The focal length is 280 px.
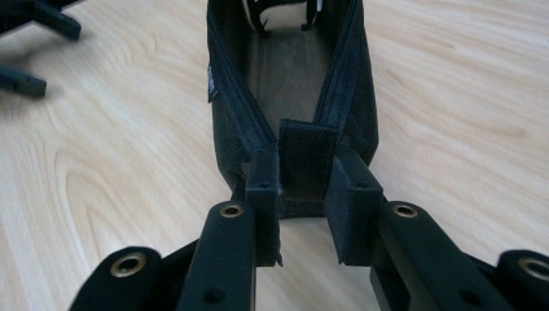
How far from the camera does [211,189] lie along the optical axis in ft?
0.580

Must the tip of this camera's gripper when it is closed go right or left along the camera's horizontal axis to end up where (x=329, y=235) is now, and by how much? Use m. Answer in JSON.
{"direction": "right", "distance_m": 0.021}

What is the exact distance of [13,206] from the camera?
188mm

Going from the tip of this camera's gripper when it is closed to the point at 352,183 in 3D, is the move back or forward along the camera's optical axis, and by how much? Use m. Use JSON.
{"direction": "back", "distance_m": 0.037}

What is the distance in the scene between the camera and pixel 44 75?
0.917ft

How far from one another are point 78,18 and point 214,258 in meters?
0.417

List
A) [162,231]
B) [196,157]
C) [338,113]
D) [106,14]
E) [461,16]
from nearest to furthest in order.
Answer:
[338,113] → [162,231] → [196,157] → [461,16] → [106,14]

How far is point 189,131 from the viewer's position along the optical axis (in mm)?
209

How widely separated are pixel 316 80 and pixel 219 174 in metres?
0.104

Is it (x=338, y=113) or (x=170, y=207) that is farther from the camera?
(x=170, y=207)

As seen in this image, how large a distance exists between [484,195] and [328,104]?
11.9cm

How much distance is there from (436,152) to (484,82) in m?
0.079

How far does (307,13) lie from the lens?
0.255 metres

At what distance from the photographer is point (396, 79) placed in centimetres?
21.5

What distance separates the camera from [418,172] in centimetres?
16.6

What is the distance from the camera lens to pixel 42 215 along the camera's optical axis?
0.180 meters

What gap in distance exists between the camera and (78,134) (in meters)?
0.223

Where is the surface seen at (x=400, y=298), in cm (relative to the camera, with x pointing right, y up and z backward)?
(2.9, -3.3, -6.4)

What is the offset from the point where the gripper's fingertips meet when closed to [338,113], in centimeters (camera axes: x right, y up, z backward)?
(1.4, 2.1, 1.4)

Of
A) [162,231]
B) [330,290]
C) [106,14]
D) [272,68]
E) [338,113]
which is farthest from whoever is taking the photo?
[106,14]

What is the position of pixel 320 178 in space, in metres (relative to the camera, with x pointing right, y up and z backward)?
(0.016, -0.008, -0.095)

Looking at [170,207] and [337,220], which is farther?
[170,207]

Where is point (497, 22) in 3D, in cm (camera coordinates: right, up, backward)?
(19.4, 11.5, -24.2)

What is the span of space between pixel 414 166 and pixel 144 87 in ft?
0.737

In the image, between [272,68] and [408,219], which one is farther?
[272,68]

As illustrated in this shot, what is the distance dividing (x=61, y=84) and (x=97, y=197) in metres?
0.152

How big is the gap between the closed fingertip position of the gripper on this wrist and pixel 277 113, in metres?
0.099
